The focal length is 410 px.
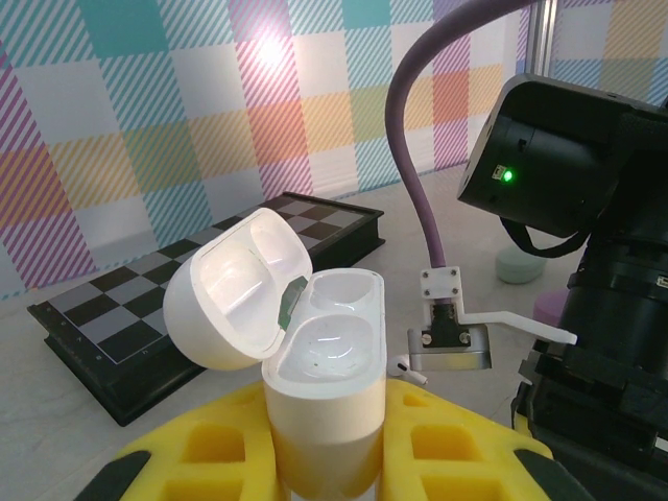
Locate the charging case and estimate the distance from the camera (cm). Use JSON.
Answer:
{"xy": [318, 364], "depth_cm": 7.0}

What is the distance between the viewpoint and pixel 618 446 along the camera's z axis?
0.531 ft

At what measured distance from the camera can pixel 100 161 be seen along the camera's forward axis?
541 millimetres

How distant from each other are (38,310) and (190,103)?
1.076 feet

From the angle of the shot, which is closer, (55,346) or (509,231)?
(509,231)

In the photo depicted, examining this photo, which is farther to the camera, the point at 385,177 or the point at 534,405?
the point at 385,177

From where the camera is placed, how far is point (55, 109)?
50.0 centimetres

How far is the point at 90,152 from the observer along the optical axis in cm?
53.2

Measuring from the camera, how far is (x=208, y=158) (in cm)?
60.3

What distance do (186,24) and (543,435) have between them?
590mm

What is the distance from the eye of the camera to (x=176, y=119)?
566 millimetres

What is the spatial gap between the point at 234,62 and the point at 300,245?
1.805ft

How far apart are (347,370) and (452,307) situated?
14.9 centimetres

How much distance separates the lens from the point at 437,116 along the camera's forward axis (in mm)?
772

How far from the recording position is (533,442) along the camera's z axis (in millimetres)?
63

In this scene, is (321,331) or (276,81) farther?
(276,81)

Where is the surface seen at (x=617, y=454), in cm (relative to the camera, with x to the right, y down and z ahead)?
(11.5, 8.1, 16.2)

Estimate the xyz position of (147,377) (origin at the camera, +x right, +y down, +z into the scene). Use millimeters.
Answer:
(-141, 98, 318)
